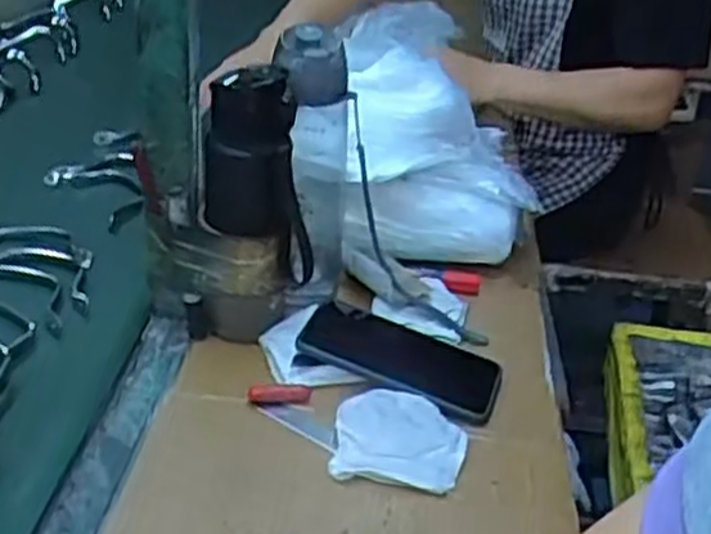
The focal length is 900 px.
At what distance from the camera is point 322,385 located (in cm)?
72.1

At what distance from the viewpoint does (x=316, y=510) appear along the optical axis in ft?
2.01

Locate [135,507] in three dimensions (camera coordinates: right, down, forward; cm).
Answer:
(-14.8, 16.2, 59.8)

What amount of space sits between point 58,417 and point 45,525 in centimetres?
14.7

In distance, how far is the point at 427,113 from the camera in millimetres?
906

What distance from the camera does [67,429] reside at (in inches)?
27.56

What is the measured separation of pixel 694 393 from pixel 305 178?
0.59 m

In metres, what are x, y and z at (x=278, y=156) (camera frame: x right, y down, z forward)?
(-0.060, -0.086, 0.699)

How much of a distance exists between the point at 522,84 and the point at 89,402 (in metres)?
0.75

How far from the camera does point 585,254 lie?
4.575ft

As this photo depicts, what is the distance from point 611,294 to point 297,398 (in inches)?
31.26

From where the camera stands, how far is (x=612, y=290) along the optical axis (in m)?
1.37

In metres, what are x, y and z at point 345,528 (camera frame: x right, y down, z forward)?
(-0.007, 0.175, 0.598)

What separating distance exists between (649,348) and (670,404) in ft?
0.35

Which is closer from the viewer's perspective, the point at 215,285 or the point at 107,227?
the point at 215,285

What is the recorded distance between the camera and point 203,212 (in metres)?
0.73

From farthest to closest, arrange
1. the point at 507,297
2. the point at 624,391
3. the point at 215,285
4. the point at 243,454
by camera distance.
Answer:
the point at 624,391 > the point at 507,297 > the point at 215,285 > the point at 243,454

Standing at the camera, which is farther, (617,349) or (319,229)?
(617,349)

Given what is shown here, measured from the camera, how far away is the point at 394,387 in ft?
2.31

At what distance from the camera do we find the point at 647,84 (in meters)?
1.19

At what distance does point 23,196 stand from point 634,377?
2.441ft

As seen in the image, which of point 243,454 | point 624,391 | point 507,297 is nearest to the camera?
point 243,454

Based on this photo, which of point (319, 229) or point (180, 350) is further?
point (319, 229)
